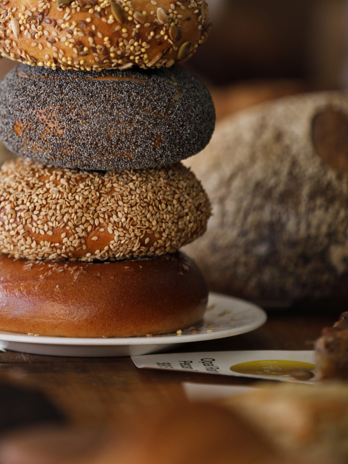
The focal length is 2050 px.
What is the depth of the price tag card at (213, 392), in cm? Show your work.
Opposite edges: (182, 385), (253, 389)
True size ≈ 2.9 cm
Size in pixels = √((253 - 182)² + (389 - 385)²) = 71 px
Distance from the camera = focal length × true size / size in pixels = 2050 × 2.9 / 71 = 83.7 cm
